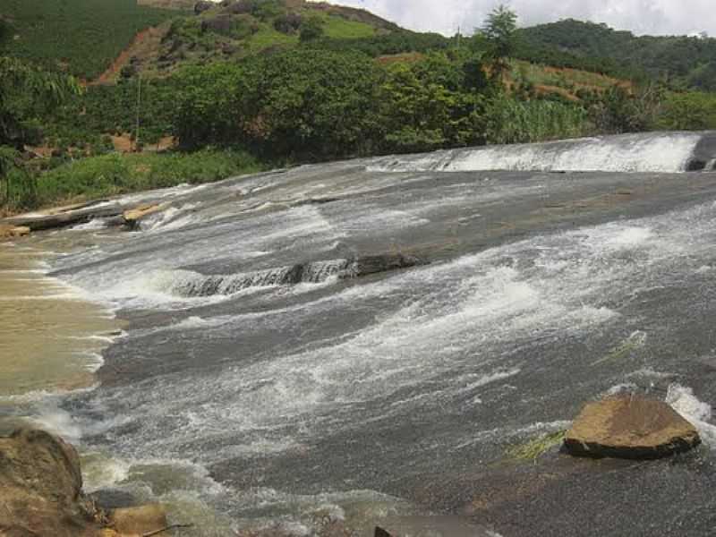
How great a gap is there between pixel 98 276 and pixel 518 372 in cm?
1287

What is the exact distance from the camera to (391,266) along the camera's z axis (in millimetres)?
15789

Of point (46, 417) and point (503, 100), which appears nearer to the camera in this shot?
point (46, 417)

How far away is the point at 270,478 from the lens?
8156 mm

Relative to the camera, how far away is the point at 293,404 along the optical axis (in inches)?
396

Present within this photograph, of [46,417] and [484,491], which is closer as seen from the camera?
[484,491]

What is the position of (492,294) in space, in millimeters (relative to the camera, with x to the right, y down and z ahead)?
(2225, 421, 13234)

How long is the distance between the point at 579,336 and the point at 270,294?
263 inches

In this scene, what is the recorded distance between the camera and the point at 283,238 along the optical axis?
19.8 metres

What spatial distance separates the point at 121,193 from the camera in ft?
129

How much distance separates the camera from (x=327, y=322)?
13258 mm

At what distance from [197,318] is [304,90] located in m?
29.8

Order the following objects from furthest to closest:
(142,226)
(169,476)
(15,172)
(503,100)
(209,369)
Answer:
1. (503,100)
2. (142,226)
3. (209,369)
4. (15,172)
5. (169,476)

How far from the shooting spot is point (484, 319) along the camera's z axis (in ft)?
40.0

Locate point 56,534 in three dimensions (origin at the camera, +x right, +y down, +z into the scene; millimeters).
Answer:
(-2327, 2058, 6191)

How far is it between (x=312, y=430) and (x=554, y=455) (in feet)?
9.37

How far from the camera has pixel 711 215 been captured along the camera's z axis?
16422 mm

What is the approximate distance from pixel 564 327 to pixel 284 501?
5461 mm

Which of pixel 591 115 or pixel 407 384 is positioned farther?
pixel 591 115

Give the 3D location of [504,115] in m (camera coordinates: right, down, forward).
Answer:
(7.40, -7.76, 40.50)

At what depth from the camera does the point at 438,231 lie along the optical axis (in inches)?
707

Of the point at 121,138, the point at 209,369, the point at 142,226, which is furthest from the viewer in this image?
the point at 121,138

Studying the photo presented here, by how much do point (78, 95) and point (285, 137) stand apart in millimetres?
35959
